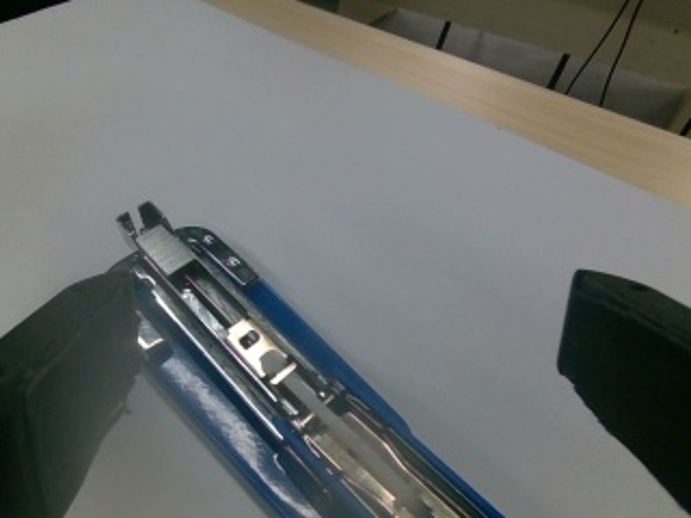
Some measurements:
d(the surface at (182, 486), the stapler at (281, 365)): 5.3 cm
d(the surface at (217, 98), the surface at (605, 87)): 120.7 cm
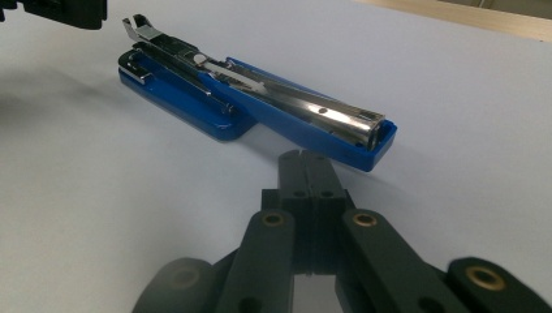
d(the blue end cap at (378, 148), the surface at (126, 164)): 14.0 cm
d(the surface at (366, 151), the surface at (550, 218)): 9.2 cm
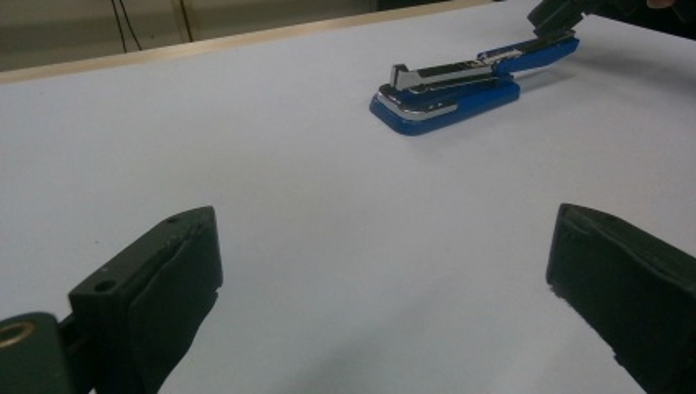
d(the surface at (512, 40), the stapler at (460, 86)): 20.7 cm
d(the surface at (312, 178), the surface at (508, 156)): 13.9 cm
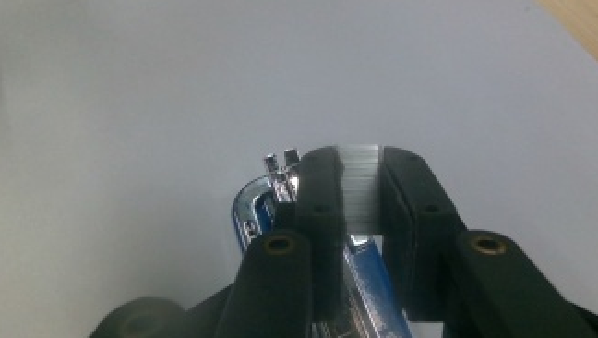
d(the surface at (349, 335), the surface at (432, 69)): 16.0 cm
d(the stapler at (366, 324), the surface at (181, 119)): 14.7 cm
